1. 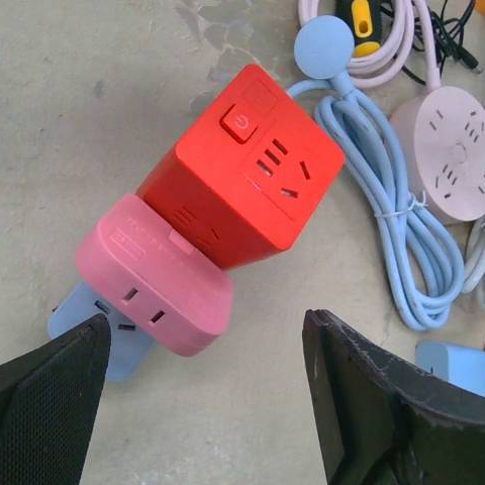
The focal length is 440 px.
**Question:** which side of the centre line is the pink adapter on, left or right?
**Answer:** left

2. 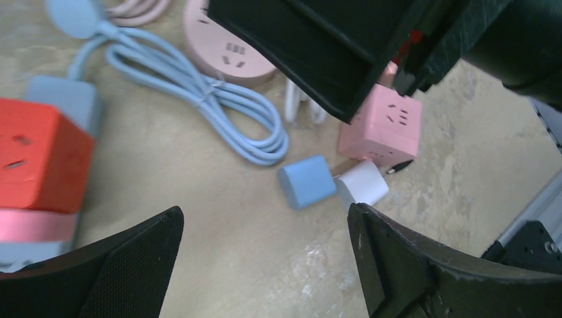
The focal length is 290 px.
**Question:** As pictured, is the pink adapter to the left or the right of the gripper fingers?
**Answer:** right

